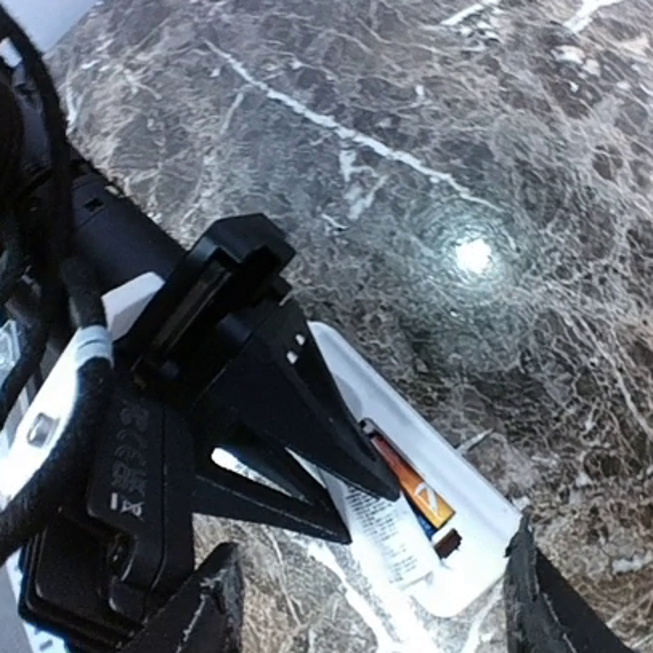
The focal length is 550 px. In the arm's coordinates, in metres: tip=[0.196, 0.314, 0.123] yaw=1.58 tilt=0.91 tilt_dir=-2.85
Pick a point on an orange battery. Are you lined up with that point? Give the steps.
Orange battery: pixel (421, 493)
Spot straight below the gripper: (467, 544)
Error right in the picture ≈ -0.016 m
Error up in the picture ≈ 0.019 m
Picture right, in the arm's axes = (cos(yaw), sin(yaw)) = (cos(1.58), sin(1.58)) = (-0.009, 1.000)
Picture up, in the arm's axes = (-sin(yaw), cos(yaw)) = (-1.000, -0.009)
Move = error right × picture right + error up × picture up = -0.016 × (-0.009, 1.000) + 0.019 × (-1.000, -0.009) = (-0.019, -0.016) m
Target = tip + move = (0.196, 0.314) + (-0.019, -0.016) = (0.177, 0.298) m
Length of the move = √((-0.019)² + (-0.016)²) = 0.025 m
Lined up (within 0.02 m)? 0.025 ≥ 0.02, so no
